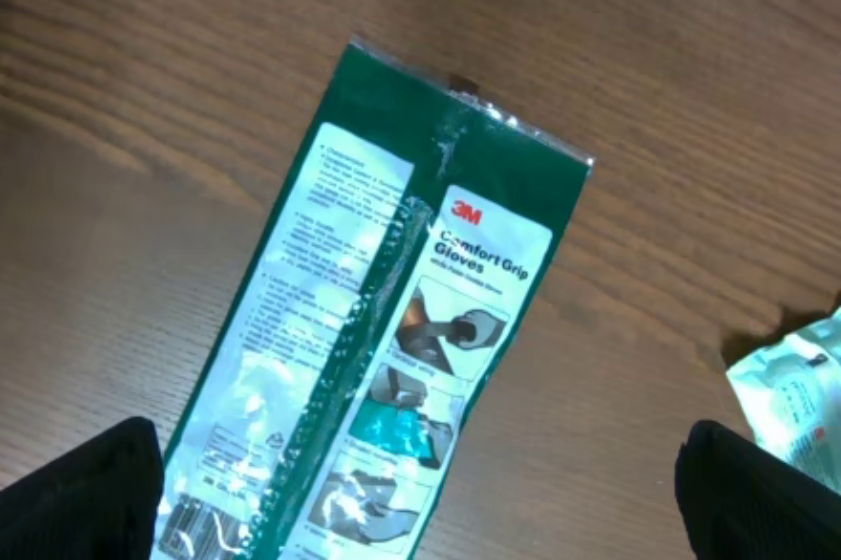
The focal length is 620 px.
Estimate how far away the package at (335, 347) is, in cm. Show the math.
Physical size ~ 12.9 cm
Opposite edges: (234, 302), (471, 407)
Size in pixels = sqrt((471 - 234)**2 + (407 - 302)**2) = 259 px
Depth = focal length * physical size / size in pixels = 620 * 12.9 / 259 = 30.9 cm
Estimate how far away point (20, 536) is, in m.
0.067
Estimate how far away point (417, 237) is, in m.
0.306
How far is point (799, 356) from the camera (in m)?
0.323
